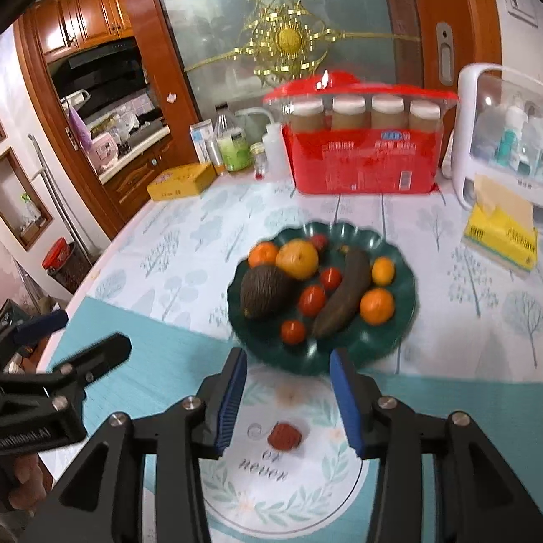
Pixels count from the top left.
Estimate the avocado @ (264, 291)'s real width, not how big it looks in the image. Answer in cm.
6.1 centimetres wide.
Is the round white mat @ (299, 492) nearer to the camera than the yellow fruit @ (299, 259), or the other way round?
It's the round white mat.
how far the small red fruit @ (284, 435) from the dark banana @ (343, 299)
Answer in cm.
The distance is about 15.9 centimetres.
